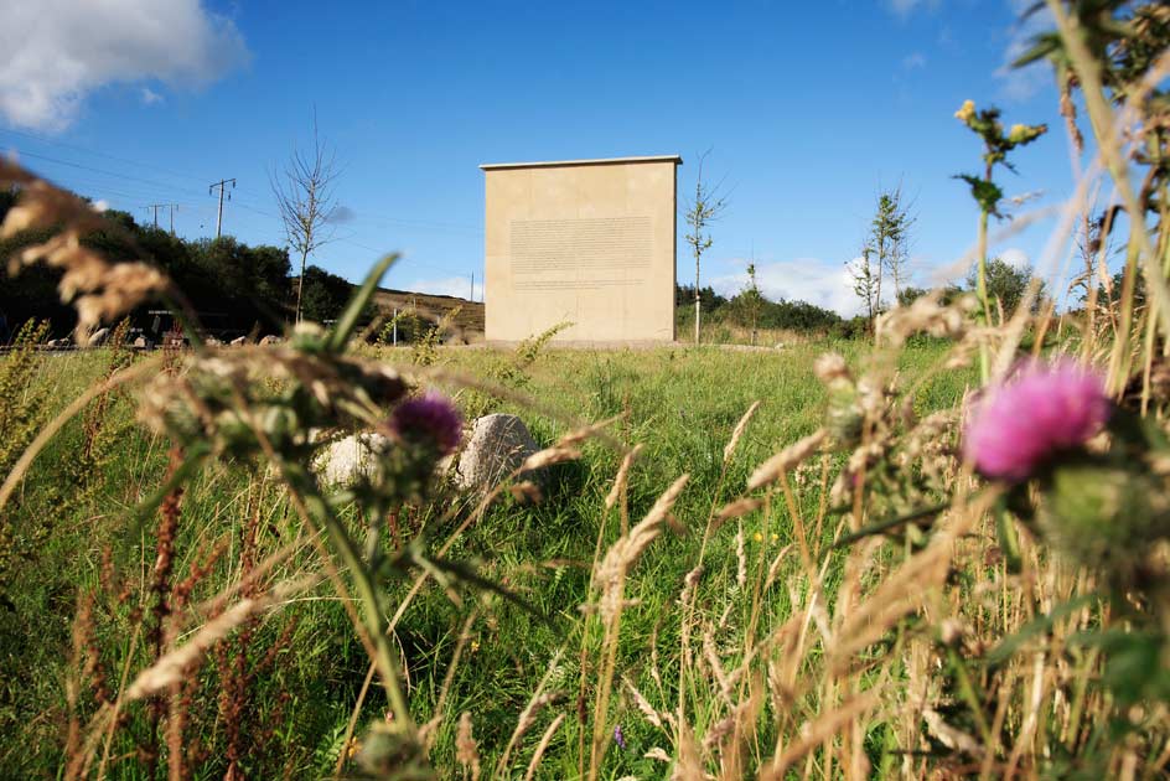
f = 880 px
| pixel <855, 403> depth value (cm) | 31.0 |
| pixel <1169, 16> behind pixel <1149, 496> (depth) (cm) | 6.0 |
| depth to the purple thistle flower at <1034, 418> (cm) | 23.8 |
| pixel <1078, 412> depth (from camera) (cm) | 23.7 |
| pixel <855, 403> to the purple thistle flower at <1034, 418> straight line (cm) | 7.7 |
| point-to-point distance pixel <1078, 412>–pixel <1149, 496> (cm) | 2.8 |
